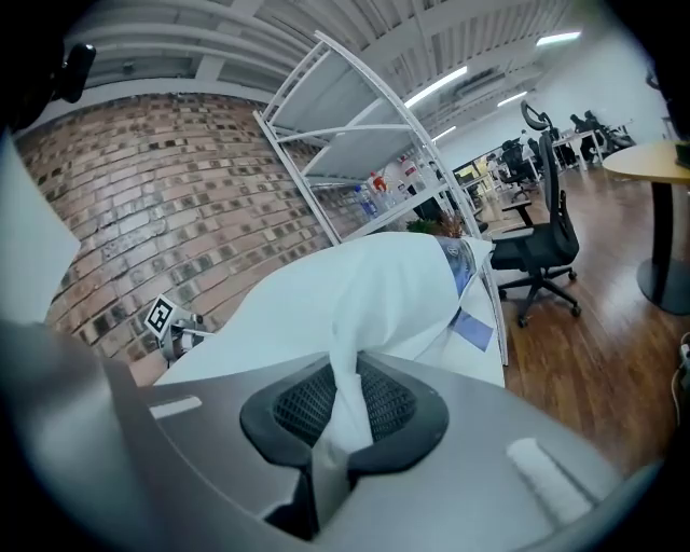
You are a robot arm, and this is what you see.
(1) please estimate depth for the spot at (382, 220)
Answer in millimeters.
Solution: It's roughly 683 millimeters from the lens.
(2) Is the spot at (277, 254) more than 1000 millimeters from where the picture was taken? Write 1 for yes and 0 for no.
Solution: 0
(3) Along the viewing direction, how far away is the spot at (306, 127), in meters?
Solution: Looks like 0.905 meters.
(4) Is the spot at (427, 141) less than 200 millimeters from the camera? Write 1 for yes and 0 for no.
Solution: 0
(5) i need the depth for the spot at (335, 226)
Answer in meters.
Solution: The spot at (335, 226) sits about 0.995 meters away.
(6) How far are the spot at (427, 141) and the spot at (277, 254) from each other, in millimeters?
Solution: I get 717 millimeters.
